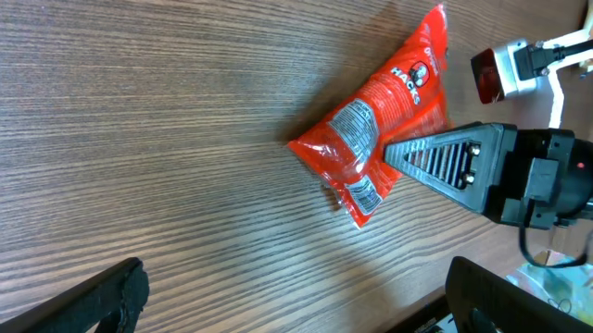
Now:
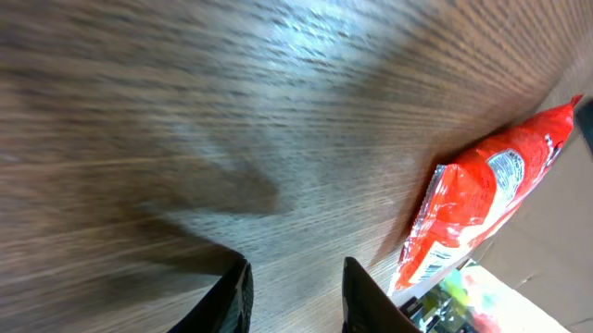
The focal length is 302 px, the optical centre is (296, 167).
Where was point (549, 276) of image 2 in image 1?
out of view
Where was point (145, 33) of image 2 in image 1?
[110, 20]
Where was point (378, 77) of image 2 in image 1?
[226, 30]
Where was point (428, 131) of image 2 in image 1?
[299, 64]
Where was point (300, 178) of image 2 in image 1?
[205, 86]
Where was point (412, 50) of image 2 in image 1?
[242, 15]
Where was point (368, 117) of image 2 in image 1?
[234, 52]
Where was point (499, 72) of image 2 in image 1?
[343, 22]
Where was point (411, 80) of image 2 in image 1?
[254, 31]
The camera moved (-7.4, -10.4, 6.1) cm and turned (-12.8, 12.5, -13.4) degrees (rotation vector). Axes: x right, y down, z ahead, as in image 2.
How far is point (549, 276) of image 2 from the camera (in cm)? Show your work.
Same point in image 1: out of view, so can't triangulate
Estimated depth ~ 67.0 cm
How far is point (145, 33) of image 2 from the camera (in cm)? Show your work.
Same point in image 1: (110, 20)
Lens distortion: small
With the camera's turn undone = (110, 20) rotated by (12.8, -12.5, 13.4) degrees = (20, -185)
Shift in y = -185 - 33 = -218 px
Pixels from centre = -185 - 167 = -352 px
Depth = (focal length * move down - pixels from centre * move ahead) / shift = (302 * (-10.4) - (-352) * 6.1) / (-218) = (-3140.8 - (-2147.2)) / (-218) = -993.6 / (-218) = 4.6 cm
